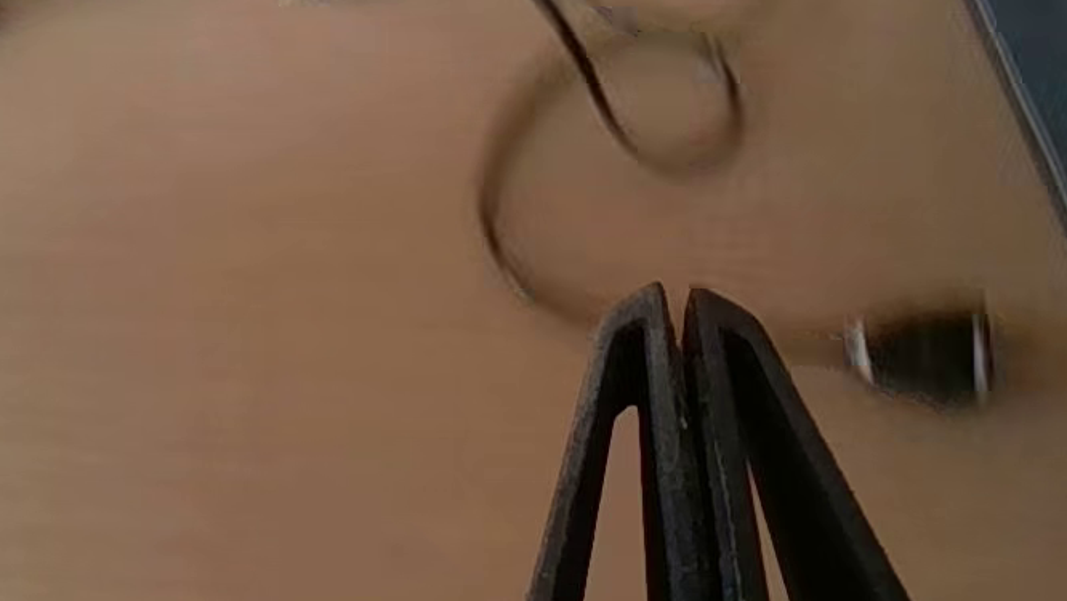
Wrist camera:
Input: Next: overall length of the chunky black plug.
Output: 41 mm
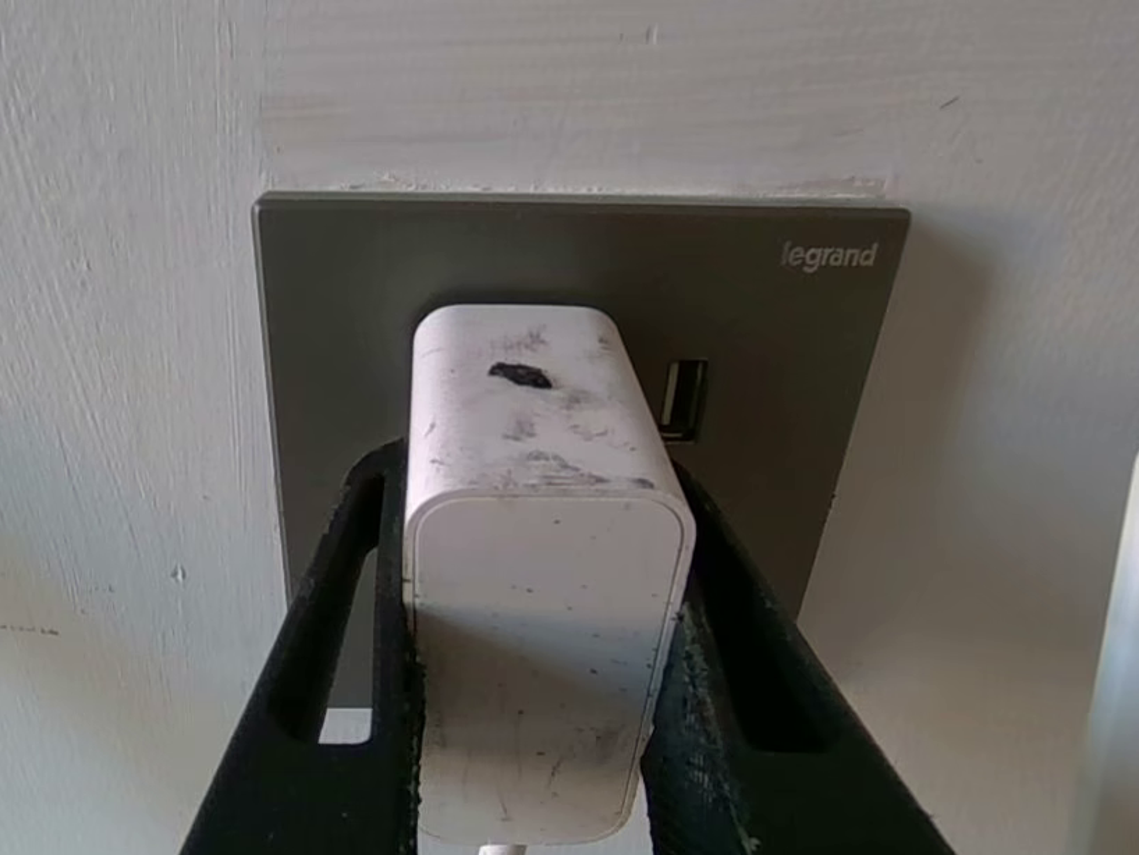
Input: Next: overall length of the adapter.
Output: 71 mm
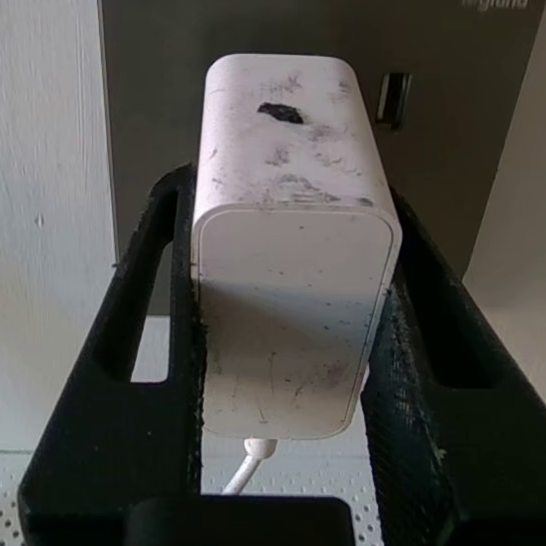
Input: Next: overall length of the white adapter.
Output: 71 mm
